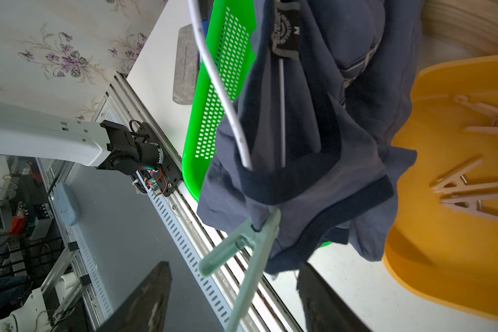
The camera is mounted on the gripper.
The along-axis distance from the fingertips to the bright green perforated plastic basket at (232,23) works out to 337 mm.
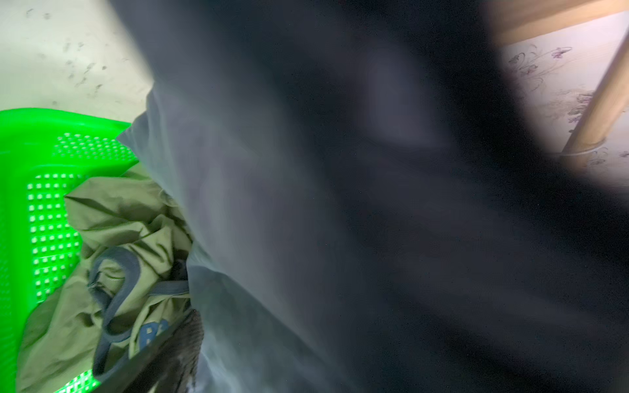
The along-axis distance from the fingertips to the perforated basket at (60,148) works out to 178 mm.
